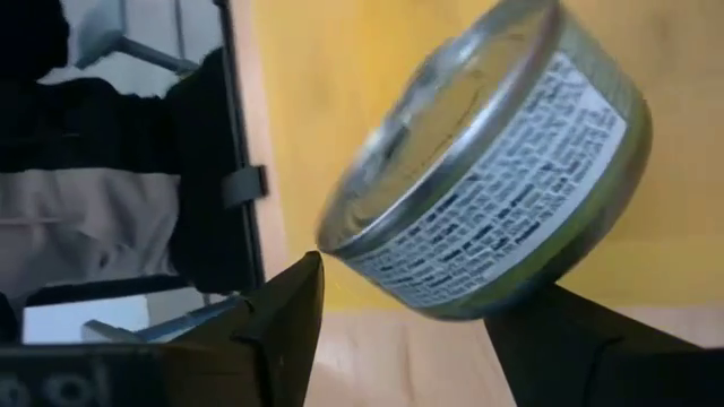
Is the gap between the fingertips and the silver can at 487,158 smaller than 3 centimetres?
no
